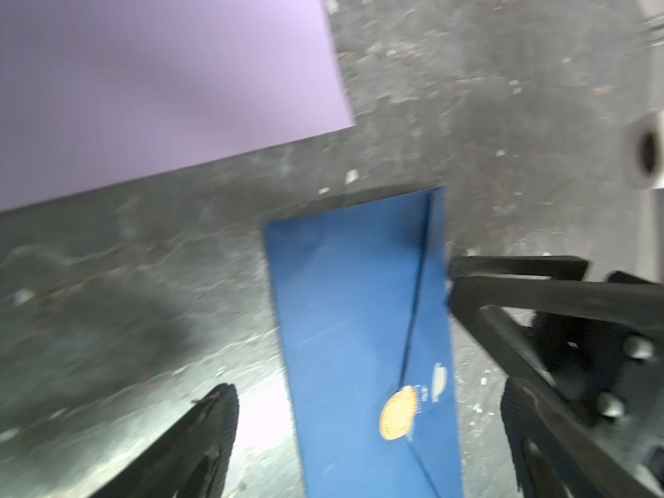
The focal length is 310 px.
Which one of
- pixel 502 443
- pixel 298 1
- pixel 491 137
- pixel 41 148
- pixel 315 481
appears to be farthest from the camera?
pixel 502 443

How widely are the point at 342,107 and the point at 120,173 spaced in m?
0.086

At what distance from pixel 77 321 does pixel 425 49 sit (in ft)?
0.607

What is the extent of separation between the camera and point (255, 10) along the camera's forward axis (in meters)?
0.113

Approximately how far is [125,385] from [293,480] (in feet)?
0.268

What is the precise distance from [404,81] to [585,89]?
28.0cm

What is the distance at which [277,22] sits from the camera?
0.118 metres

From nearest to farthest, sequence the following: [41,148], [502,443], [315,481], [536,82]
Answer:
[41,148] < [315,481] < [536,82] < [502,443]

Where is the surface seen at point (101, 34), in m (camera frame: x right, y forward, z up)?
(-0.065, 0.094, 0.057)

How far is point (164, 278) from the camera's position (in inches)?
4.32

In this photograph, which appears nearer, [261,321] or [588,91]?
[261,321]

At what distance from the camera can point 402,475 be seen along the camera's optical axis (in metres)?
0.184

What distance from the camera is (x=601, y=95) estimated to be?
0.316 metres

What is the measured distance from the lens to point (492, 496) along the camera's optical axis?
249 millimetres

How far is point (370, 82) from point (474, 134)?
0.090 metres

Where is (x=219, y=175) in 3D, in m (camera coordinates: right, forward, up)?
(-0.039, 0.114, 0.025)

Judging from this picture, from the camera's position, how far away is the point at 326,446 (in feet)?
0.501

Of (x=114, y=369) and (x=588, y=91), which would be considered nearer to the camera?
(x=114, y=369)

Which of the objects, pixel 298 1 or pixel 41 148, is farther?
pixel 298 1

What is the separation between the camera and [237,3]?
110mm

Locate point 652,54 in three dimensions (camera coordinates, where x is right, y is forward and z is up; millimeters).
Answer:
(536, 432, 304)

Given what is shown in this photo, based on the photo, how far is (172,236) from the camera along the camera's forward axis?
109mm

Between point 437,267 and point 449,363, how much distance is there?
63 millimetres
